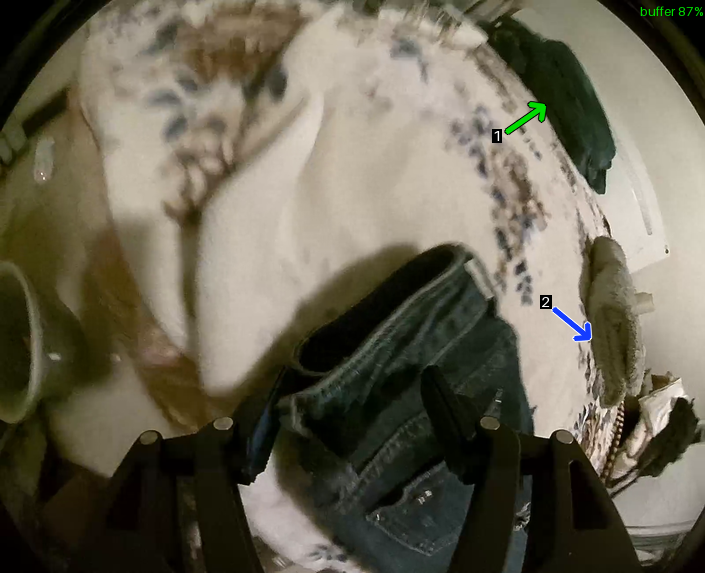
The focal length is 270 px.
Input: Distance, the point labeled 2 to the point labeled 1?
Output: Approx. 101.2 centimeters
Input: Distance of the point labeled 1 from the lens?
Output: Approx. 71.7 centimeters
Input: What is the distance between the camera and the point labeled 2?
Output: Approx. 35.9 centimeters
